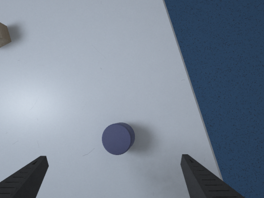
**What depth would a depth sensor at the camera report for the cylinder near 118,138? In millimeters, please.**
163 mm

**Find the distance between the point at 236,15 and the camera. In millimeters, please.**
853 mm

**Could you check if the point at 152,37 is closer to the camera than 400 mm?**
yes

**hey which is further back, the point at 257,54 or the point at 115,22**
the point at 257,54

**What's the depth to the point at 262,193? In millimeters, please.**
772 mm

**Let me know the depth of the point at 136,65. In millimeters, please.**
188 mm

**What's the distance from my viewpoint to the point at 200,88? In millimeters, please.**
854 mm

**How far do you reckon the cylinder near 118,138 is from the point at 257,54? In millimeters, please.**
931 mm

